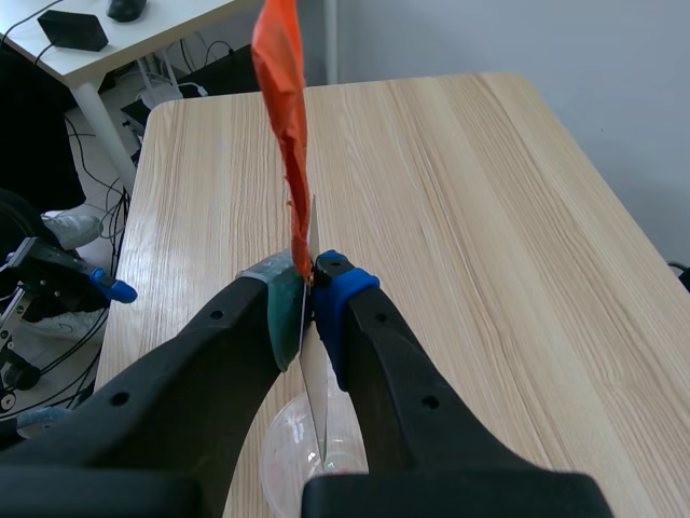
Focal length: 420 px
(1) Please tell me the depth of the spot at (58, 148) as seen from the camera. No need to be exact. Tell me briefly.
Solution: 1007 mm, roughly.
(2) How far does the spot at (96, 95) sit from the spot at (532, 72)? No need to be exact. Tell me briefly.
Solution: Best guess: 850 mm.
(3) How far is the spot at (154, 87) away from the spot at (416, 159)? No need to be exact. Tell me briefly.
Solution: ~811 mm
(4) Which sits in front relative to the camera, the spot at (375, 145) or the spot at (96, 95)? Answer in a sentence.
Solution: The nearer one is the spot at (375, 145).
(5) What's the distance from my viewpoint to the spot at (154, 87)? No need to be exact. Answer in a sentence.
Solution: That's 1054 mm.
(6) Compute the depth of the spot at (416, 159) in camera coordinates. No need to be exact. Answer in a sentence.
Solution: It's about 576 mm away.
(7) need distance the spot at (370, 104) to the spot at (375, 145)
No need to be exact. Answer in a sentence.
Solution: It's about 98 mm.
